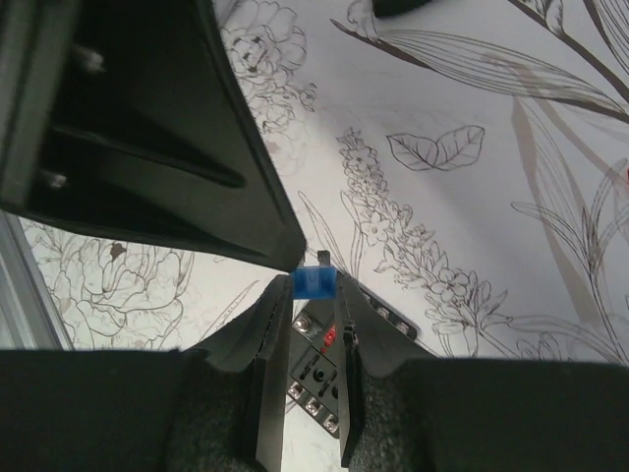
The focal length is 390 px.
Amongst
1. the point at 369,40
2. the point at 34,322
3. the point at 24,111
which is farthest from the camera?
the point at 34,322

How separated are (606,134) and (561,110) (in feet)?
0.101

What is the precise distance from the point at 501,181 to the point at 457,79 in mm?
84

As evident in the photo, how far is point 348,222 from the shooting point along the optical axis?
0.275m

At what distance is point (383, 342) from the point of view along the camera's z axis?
8.3cm

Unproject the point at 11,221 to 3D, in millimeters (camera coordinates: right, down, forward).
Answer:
(-288, -15, 359)

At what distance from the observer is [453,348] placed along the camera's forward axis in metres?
0.240

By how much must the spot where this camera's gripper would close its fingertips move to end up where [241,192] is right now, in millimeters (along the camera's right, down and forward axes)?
(-17, -32, -34)

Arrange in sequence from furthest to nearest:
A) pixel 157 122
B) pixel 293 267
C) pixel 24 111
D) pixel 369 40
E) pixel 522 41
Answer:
pixel 369 40 → pixel 522 41 → pixel 293 267 → pixel 157 122 → pixel 24 111

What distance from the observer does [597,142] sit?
0.802ft

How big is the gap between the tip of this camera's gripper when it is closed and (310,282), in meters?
0.003

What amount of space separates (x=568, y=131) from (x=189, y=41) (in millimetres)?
251

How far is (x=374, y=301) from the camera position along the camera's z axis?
0.836 feet

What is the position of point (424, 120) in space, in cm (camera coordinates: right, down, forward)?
(7.7, -8.5, 27.7)

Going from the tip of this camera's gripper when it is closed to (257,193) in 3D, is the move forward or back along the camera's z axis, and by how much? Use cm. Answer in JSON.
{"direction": "back", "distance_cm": 3.3}

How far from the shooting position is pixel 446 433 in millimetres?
32

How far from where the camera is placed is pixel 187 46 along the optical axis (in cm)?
9.5

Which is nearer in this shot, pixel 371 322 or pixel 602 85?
pixel 371 322

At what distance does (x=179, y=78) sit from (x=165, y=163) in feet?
0.075

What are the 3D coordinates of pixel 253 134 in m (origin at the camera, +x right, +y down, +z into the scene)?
(-0.018, -0.029, 0.108)

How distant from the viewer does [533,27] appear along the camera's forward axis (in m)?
0.272

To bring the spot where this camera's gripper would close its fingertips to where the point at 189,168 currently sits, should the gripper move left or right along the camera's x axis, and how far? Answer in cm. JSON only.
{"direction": "left", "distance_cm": 3.0}

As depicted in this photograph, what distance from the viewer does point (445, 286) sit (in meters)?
0.249

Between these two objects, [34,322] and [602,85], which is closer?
[602,85]

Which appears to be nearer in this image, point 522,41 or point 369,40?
point 522,41

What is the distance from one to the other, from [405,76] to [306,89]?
78 mm

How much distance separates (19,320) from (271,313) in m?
0.340
